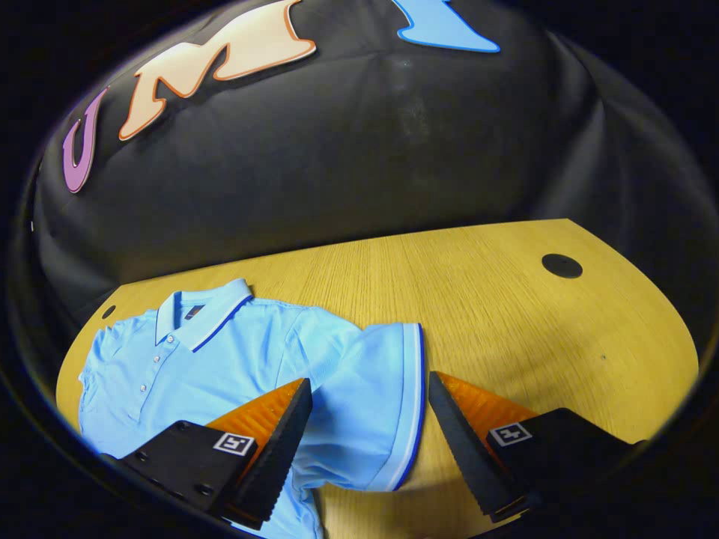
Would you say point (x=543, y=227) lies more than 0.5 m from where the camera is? No
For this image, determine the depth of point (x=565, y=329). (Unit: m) It's about 0.140 m away.
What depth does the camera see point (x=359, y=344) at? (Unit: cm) 17.1 cm, roughly.
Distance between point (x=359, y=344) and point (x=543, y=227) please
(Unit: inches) approx 14.1 in
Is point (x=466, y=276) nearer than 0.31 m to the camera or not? Yes
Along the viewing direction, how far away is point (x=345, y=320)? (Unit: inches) Point (x=345, y=320) sits about 8.4 in away.
